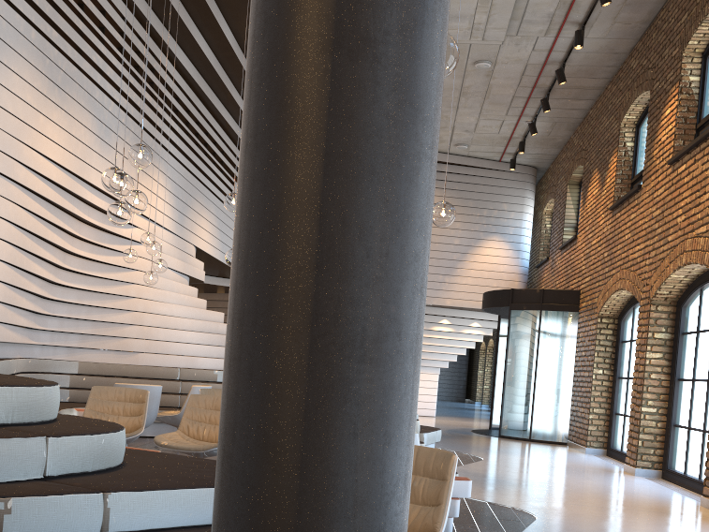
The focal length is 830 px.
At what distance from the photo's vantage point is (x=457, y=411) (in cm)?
2517

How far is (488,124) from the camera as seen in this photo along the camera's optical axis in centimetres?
1725

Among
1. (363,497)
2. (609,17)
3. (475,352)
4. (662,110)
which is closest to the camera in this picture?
(363,497)

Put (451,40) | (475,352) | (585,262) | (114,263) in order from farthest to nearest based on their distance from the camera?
(475,352), (585,262), (114,263), (451,40)

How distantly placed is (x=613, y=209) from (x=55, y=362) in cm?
857

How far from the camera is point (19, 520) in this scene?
9.09 ft

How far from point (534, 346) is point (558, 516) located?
865 cm

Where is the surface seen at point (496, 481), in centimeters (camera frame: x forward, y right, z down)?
(865, 152, 228)

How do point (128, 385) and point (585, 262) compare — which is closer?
point (128, 385)

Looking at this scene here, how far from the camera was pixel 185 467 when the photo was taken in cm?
381

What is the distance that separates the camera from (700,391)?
964 cm

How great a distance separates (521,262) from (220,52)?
9.84 meters

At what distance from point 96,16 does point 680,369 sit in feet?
26.2

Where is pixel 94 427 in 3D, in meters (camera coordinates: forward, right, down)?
(3.61, -1.18, 0.72)

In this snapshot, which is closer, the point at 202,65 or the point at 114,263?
the point at 114,263

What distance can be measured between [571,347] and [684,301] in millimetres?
4645

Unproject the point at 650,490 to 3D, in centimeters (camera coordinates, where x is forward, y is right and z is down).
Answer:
(904, 325, 246)

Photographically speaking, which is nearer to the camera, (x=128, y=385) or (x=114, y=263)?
(x=128, y=385)

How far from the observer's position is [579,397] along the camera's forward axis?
14.2m

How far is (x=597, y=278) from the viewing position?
546 inches

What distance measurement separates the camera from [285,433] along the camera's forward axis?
4.55 feet

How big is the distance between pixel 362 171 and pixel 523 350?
562 inches

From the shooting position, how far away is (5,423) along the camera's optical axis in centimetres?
333
